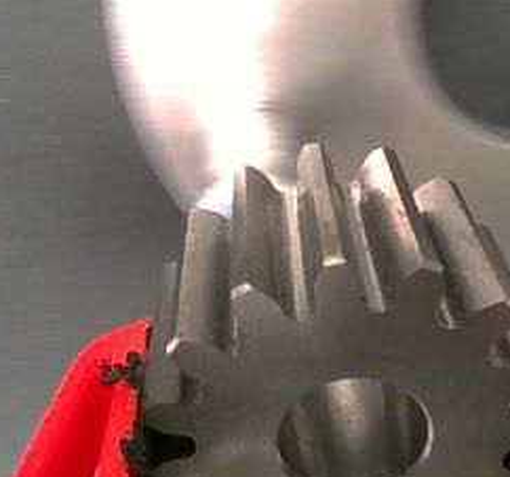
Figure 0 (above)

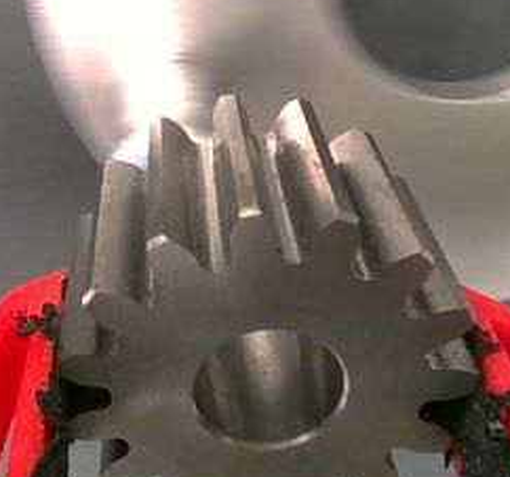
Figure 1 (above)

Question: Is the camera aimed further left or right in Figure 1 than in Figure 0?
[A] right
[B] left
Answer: A

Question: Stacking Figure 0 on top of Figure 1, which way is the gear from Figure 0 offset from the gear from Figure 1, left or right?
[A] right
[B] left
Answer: A

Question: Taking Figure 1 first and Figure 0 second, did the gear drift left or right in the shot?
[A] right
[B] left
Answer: A

